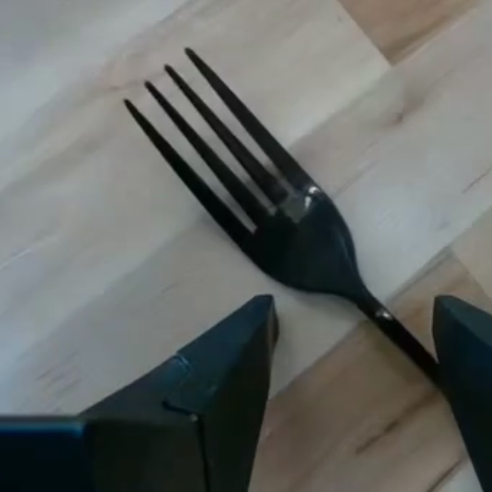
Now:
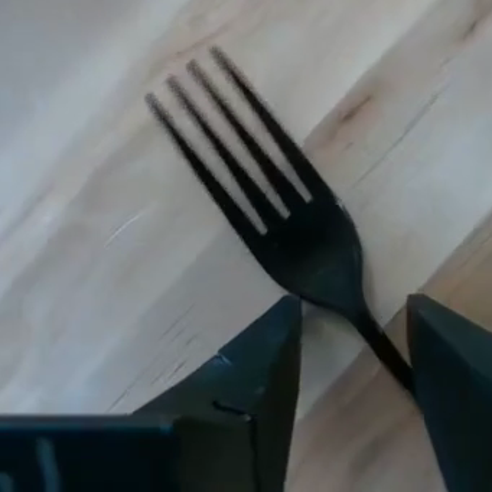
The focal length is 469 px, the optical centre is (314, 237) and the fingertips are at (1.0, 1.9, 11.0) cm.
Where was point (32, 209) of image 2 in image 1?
out of view
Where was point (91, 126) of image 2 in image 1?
[7, 148]
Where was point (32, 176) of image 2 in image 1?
out of view
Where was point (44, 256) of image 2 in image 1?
out of view
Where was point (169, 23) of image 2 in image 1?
[111, 55]
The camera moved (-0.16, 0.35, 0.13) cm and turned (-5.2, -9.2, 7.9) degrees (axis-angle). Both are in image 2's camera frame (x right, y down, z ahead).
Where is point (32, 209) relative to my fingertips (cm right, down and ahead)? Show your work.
Same point in image 1: out of view, so can't triangulate
Estimated depth ≈ 9.9 cm
Right of the camera = (x - centre x) × depth / focal length = (32 - 314) × 9.9 / 469 = -6.0 cm
Down from the camera = (y - centre y) × depth / focal length = (209 - 237) × 9.9 / 469 = -0.6 cm
Offset = (right, down, depth) - fingertips = (-6.0, -0.6, 9.9) - (1.0, 1.9, 11.0) = (-7.0, -2.5, -1.1) cm
Is that point where the fingertips would close? no
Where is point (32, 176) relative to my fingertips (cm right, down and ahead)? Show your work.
Same point in image 1: out of view, so can't triangulate
Estimated depth ≈ 9.9 cm
Right of the camera = (x - centre x) × depth / focal length = (32 - 314) × 9.9 / 469 = -6.0 cm
Down from the camera = (y - centre y) × depth / focal length = (176 - 237) × 9.9 / 469 = -1.3 cm
Offset = (right, down, depth) - fingertips = (-6.0, -1.3, 9.9) - (1.0, 1.9, 11.0) = (-7.0, -3.2, -1.1) cm
Is that point where the fingertips would close? no
